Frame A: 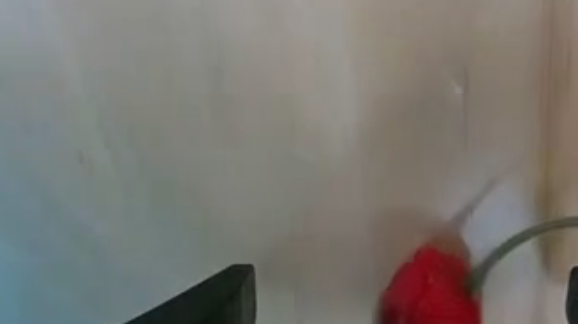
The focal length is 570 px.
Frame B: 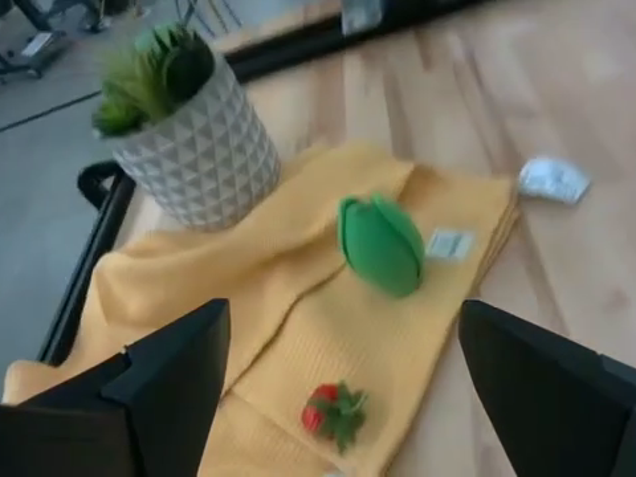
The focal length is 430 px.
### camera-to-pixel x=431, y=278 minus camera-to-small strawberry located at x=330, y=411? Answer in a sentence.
The depth of pixel x=431, y=278 exceeds that of the small strawberry located at x=330, y=411 by 2.3 in.

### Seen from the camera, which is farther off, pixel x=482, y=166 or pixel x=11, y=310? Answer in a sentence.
Of pixel x=482, y=166 and pixel x=11, y=310, the more distant from the viewpoint is pixel x=11, y=310.

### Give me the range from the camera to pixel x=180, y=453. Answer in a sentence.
The camera sees pixel x=180, y=453 at a depth of 2.9 in.

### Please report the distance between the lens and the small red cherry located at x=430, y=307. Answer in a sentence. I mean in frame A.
The camera is separated from the small red cherry located at x=430, y=307 by 3.9 in.

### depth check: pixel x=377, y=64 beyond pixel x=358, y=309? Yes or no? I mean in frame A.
No.

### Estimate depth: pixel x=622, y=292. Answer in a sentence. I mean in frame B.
From the lens, pixel x=622, y=292 is about 10.6 in away.

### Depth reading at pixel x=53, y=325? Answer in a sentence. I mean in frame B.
The depth of pixel x=53, y=325 is 16.2 in.

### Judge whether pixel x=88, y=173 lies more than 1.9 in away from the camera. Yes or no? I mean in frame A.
Yes.

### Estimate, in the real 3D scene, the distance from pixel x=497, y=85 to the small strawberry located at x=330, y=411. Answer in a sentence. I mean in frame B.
The Euclidean distance from pixel x=497, y=85 to the small strawberry located at x=330, y=411 measures 13.5 in.

